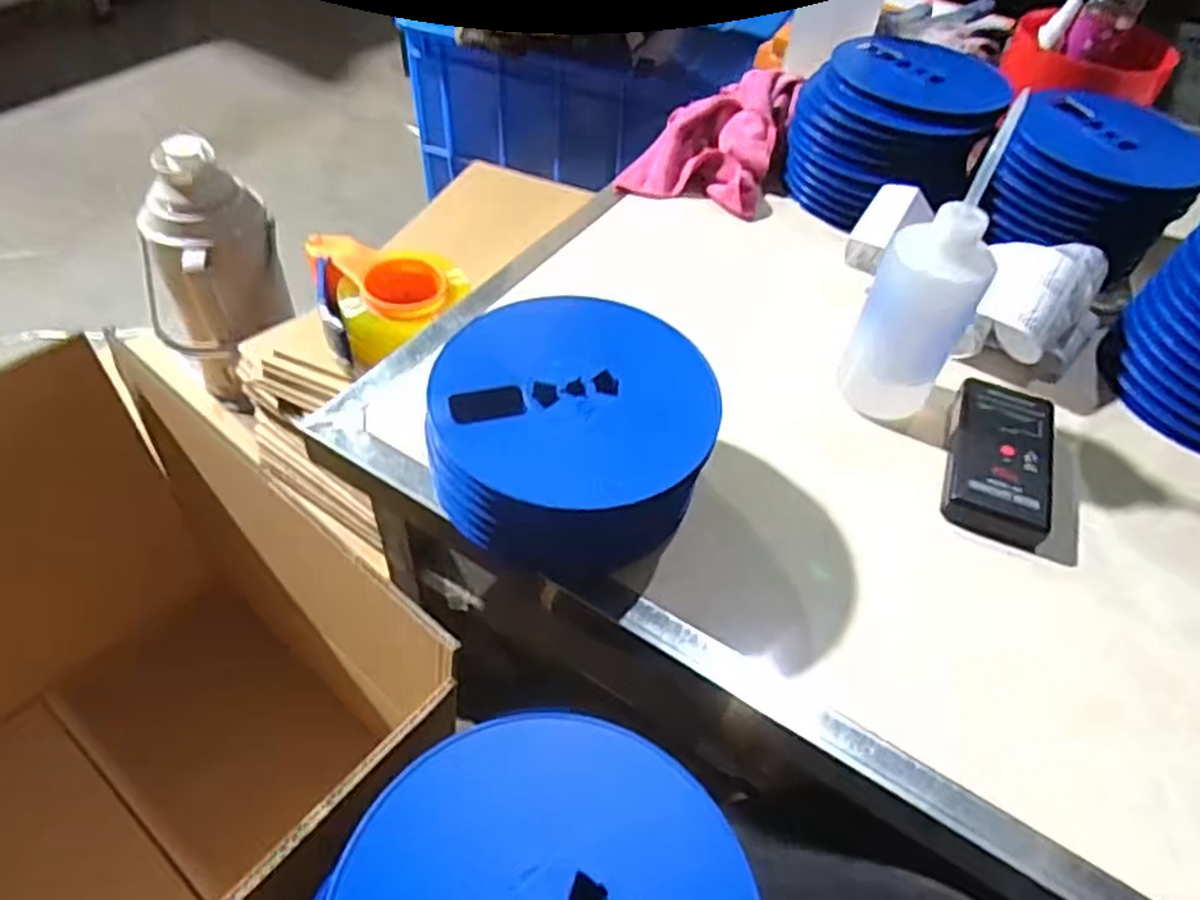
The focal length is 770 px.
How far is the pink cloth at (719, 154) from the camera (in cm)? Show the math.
Endpoints: (778, 70), (730, 214)
Real span ≈ 15.9 cm
Apparent span = √((778 - 730)² + (214 - 70)²) = 152 px
Distance = focal length · real span / apparent span = 770 · 15.9 / 152 = 80.5 cm
